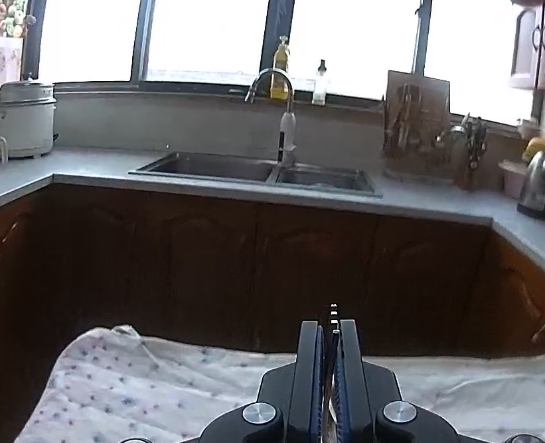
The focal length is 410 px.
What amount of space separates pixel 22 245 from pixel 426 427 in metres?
1.290

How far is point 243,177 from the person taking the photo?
144.8cm

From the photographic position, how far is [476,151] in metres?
1.416

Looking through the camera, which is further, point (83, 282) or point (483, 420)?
point (83, 282)

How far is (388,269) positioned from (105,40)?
167.9 cm

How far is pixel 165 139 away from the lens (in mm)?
1745

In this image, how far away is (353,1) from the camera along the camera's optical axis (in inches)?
64.49

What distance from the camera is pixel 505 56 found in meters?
1.541

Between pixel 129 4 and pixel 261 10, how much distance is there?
2.184 feet

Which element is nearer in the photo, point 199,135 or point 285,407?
point 285,407

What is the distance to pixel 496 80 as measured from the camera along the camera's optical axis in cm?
164.8

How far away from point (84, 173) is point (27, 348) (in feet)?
1.947

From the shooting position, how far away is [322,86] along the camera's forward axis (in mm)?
1626

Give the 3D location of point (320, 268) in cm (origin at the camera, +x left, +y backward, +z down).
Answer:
(-14.2, -121.7, 14.1)

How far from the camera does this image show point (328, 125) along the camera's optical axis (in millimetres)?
1661

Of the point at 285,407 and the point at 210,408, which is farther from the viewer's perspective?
the point at 210,408

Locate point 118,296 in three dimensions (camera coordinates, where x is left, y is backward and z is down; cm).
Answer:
(52.3, -129.3, 24.7)

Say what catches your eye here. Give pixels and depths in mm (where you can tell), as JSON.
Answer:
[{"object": "sink", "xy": [254, 169]}, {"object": "grey counter", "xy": [388, 199], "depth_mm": 1211}, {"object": "tines", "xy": [334, 310]}, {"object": "kettle", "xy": [541, 179], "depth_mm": 1114}, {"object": "white dotted cloth", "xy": [161, 412], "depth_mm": 385}]
